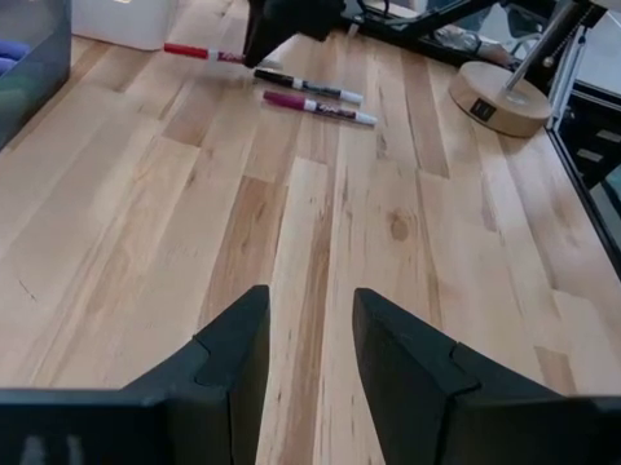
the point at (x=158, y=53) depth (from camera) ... 46 cm
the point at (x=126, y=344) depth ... 25 cm
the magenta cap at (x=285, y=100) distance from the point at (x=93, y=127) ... 21 cm
